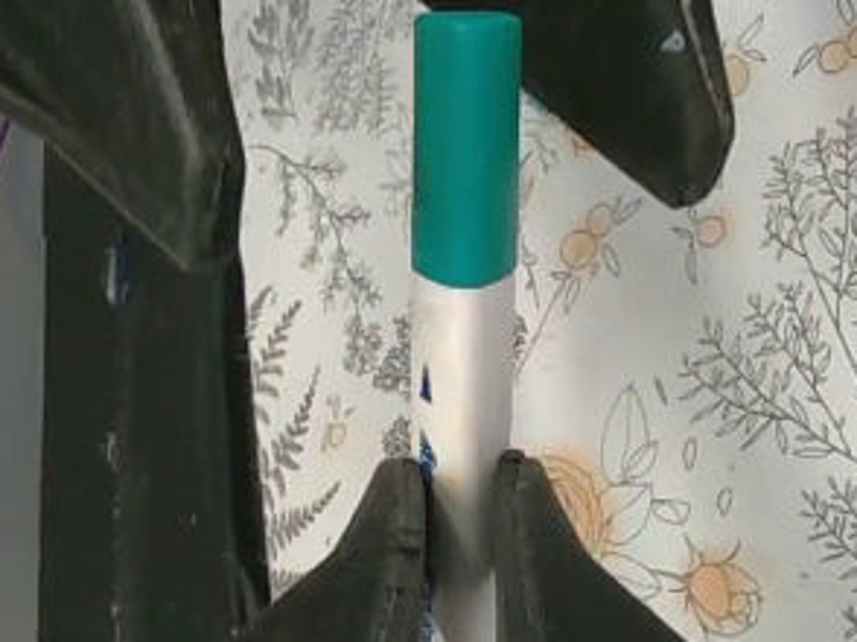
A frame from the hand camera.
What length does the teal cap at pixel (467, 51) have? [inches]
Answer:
approximately 1.2 in
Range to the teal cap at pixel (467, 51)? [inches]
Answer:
approximately 5.0 in
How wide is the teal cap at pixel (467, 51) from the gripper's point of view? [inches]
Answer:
approximately 0.5 in
